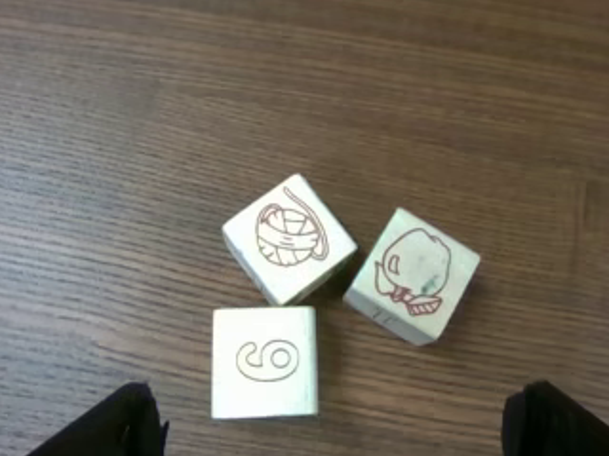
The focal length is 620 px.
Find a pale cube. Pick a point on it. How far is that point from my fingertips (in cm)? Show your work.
Where the fingertips would meet: at (337, 416), depth ≈ 9.5 cm
Pale cube: at (263, 337), depth ≈ 17.4 cm
Ahead = object depth - fingertip depth = 17.4 - 9.5 = 7.9 cm
Right of the fingertips ≈ -2.2 cm
Down from the fingertips ≈ 0.6 cm
Distance = √(ahead² + right² + down²) = √(7.9² + (-2.2)² + 0.6²) = 8.2 cm
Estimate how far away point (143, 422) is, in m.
0.09
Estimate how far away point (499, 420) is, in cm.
20.2
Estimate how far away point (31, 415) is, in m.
0.19
